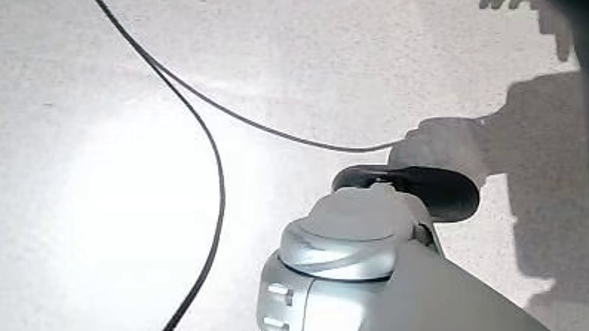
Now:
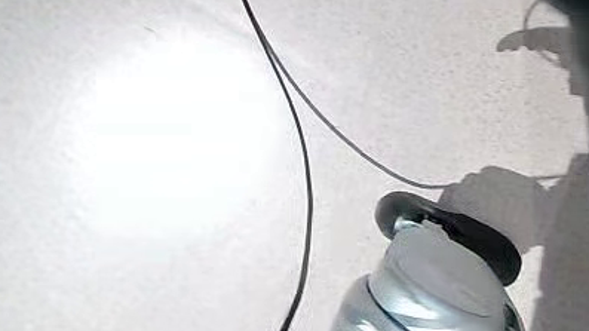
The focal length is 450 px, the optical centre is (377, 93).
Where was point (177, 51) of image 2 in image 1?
[85, 115]
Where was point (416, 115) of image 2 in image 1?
[337, 95]
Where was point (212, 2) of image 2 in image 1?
[104, 57]
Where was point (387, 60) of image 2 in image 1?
[293, 54]
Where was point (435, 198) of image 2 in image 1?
[384, 159]
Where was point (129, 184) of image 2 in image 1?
[85, 258]
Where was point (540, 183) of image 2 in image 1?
[469, 115]
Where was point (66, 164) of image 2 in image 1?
[14, 262]
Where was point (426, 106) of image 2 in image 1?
[344, 83]
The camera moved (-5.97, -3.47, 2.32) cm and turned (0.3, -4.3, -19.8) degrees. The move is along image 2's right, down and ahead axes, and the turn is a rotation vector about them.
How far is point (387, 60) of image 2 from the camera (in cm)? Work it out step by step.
Same point in image 1: (293, 54)
Lens distortion: small
Without the rotation = (293, 54) rotated by (-0.3, 4.3, 19.8) degrees = (344, 37)
Shift in x = 344 - 387 = -43 px
Pixels from centre = 344 - 377 = -33 px
Depth = (focal length × move right - pixels from centre × move ahead) / shift = (450 × (-5.97) - (-33) × 2.32) / (-43) = (-2686.5 - (-76.56)) / (-43) = -2609.94 / (-43) = 60.7 cm
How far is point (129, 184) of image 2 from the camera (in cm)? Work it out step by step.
Same point in image 1: (85, 258)
Lens distortion: small
Without the rotation = (85, 258) rotated by (-0.3, 4.3, 19.8) degrees = (94, 155)
Shift in x = 94 - 129 = -35 px
Pixels from centre = 94 - 377 = -283 px
Depth = (focal length × move right - pixels from centre × move ahead) / shift = (450 × (-5.97) - (-283) × 2.32) / (-35) = (-2686.5 - (-656.56)) / (-35) = -2029.94 / (-35) = 58.0 cm
